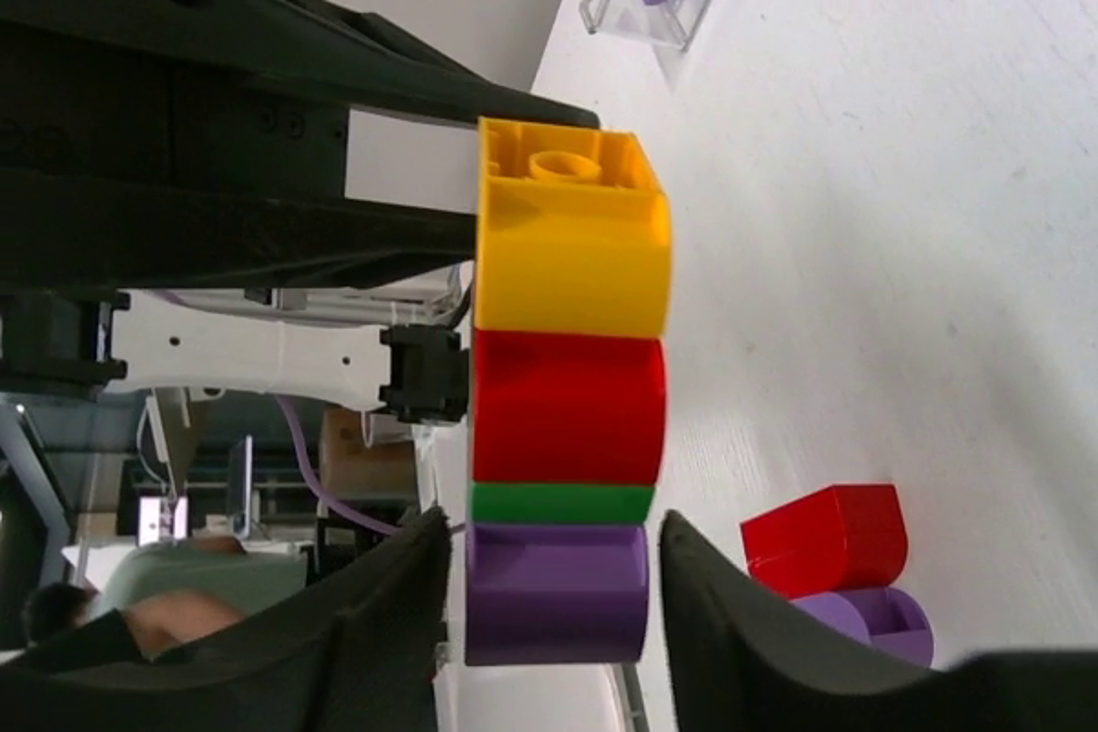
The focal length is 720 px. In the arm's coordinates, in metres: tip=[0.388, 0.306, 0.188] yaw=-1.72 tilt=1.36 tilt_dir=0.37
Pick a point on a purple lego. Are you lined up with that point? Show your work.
Purple lego: at (557, 596)
Spot straight below the gripper: (1073, 530)
Gap right in the image: about 0.026 m (measured parallel to the ground, though from here the point appears left of the landing spot)
Gap up in the image: about -0.013 m
Image right, in the arm's axes = (cos(yaw), sin(yaw)) = (cos(-1.72), sin(-1.72)) = (-0.149, -0.989)
Image up, in the arm's axes = (-sin(yaw), cos(yaw)) = (0.989, -0.149)
Move = gap right * image right + gap up * image up = 0.026 * (-0.149, -0.989) + (-0.013) * (0.989, -0.149) = (-0.017, -0.024) m
New position = tip + move = (0.388, 0.306) + (-0.017, -0.024) = (0.371, 0.282) m
Distance to move = sqrt((-0.017)^2 + (-0.024)^2) = 0.029 m
Lined up (within 0.02 m)? 0.029 >= 0.02, so no
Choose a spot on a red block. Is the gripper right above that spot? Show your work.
Red block: at (569, 406)
Spot straight below the gripper: (1073, 530)
Gap right in the image: about 0.036 m (measured parallel to the ground, though from here the point appears left of the landing spot)
Gap up in the image: about 0.018 m
Image right, in the arm's axes = (cos(yaw), sin(yaw)) = (cos(-1.72), sin(-1.72)) = (-0.149, -0.989)
Image up, in the arm's axes = (-sin(yaw), cos(yaw)) = (0.989, -0.149)
Move = gap right * image right + gap up * image up = 0.036 * (-0.149, -0.989) + 0.018 * (0.989, -0.149) = (0.012, -0.038) m
New position = tip + move = (0.388, 0.306) + (0.012, -0.038) = (0.400, 0.268) m
Distance to move = sqrt(0.012^2 + (-0.038)^2) = 0.040 m
Lined up (within 0.02 m)? 0.040 >= 0.02, so no
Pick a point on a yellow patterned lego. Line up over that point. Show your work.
Yellow patterned lego: at (573, 205)
Spot straight below the gripper: (1073, 530)
Gap right in the image: about 0.038 m (measured parallel to the ground, though from here the point appears left of the landing spot)
Gap up in the image: about 0.050 m
Image right, in the arm's axes = (cos(yaw), sin(yaw)) = (cos(-1.72), sin(-1.72)) = (-0.149, -0.989)
Image up, in the arm's axes = (-sin(yaw), cos(yaw)) = (0.989, -0.149)
Move = gap right * image right + gap up * image up = 0.038 * (-0.149, -0.989) + 0.050 * (0.989, -0.149) = (0.044, -0.045) m
New position = tip + move = (0.388, 0.306) + (0.044, -0.045) = (0.432, 0.261) m
Distance to move = sqrt(0.044^2 + (-0.045)^2) = 0.063 m
Lined up to begin with (within 0.02 m)? 0.063 >= 0.02, so no
